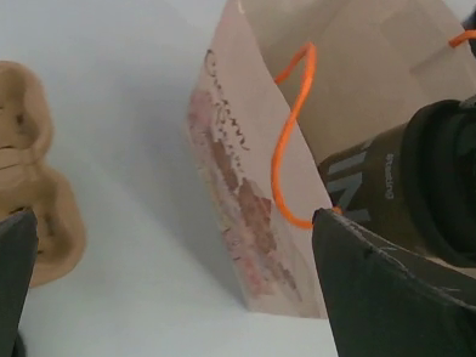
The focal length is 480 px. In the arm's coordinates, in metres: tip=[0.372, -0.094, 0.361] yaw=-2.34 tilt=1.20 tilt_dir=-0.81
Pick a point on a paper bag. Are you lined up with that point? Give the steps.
Paper bag: at (366, 5)
Where the gripper would land, going straight down: (144, 290)
Error right in the image ≈ 0.148 m
Error up in the image ≈ 0.182 m
Image right, in the arm's axes = (cos(yaw), sin(yaw)) = (cos(-2.34), sin(-2.34)) = (-0.696, -0.718)
Image up, in the arm's axes = (-sin(yaw), cos(yaw)) = (0.718, -0.696)
Move = error right × image right + error up × image up = 0.148 × (-0.696, -0.718) + 0.182 × (0.718, -0.696) = (0.028, -0.233) m
Goal = tip + move = (0.372, -0.094) + (0.028, -0.233) = (0.400, -0.327) m
Distance to move = √(0.028² + (-0.233)²) = 0.235 m
Lined up (within 0.02 m)? 0.235 ≥ 0.02, so no
